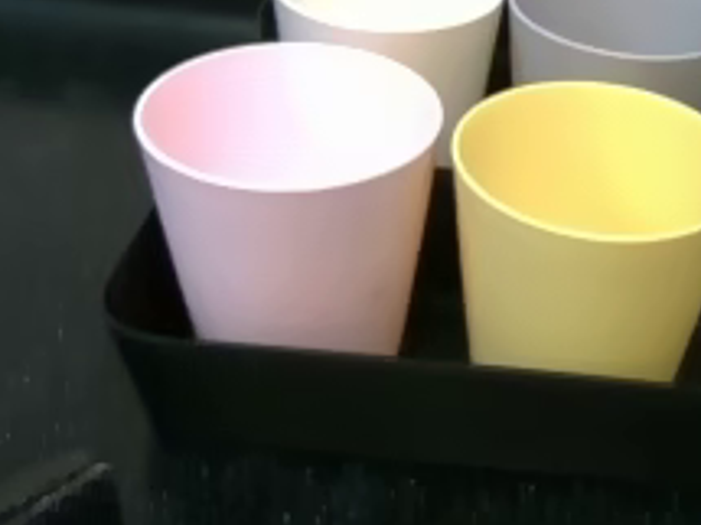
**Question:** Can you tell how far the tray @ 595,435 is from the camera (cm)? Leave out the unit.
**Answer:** 27.8

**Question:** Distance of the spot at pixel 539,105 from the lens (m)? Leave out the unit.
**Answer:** 0.295

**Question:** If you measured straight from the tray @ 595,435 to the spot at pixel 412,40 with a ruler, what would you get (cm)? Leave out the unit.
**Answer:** 13.4

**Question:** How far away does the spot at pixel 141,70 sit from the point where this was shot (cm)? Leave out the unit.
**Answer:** 49.2

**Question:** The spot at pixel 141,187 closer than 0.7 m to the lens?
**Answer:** Yes.

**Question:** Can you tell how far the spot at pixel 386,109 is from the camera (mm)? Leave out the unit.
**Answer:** 301

